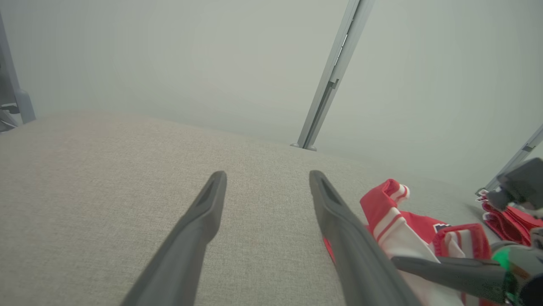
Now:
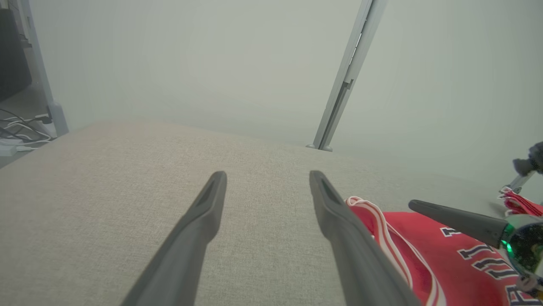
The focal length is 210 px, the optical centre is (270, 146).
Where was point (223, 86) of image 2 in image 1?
[205, 80]
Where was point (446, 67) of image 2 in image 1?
[428, 71]
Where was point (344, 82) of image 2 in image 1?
[330, 82]
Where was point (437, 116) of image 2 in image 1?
[419, 119]
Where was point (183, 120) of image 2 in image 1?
[162, 114]
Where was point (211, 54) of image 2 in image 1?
[193, 45]
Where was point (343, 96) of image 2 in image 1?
[329, 96]
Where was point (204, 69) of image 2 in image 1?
[185, 60]
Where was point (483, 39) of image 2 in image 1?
[465, 45]
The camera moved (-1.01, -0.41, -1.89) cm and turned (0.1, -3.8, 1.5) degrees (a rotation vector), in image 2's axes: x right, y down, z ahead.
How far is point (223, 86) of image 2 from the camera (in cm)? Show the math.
Same point in image 1: (205, 80)
Lens distortion: small
Corrected for the turn = (205, 80) rotated by (-0.1, 3.8, -1.5) degrees = (218, 83)
Parallax in x = 218 − 223 = -5 px, too small to triangulate
Estimated depth ≈ 68.1 cm
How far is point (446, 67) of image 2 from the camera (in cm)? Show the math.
Same point in image 1: (428, 71)
Lens distortion: too large to triangulate
Estimated depth ≈ 65.6 cm
